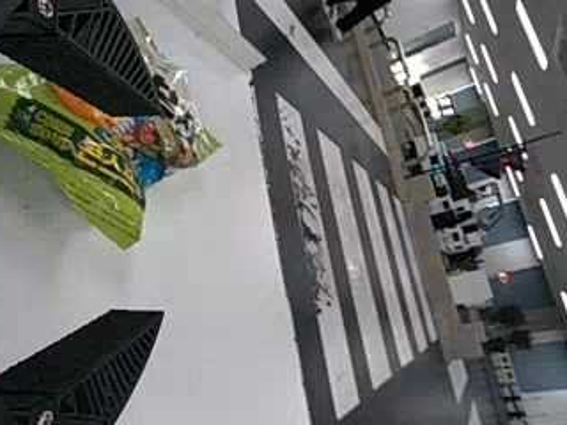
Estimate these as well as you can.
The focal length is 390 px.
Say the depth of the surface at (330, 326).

2.541 meters

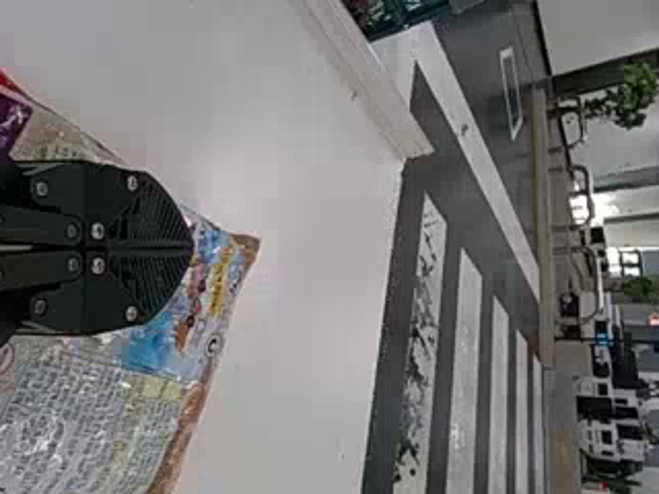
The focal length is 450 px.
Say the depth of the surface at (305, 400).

0.392 meters

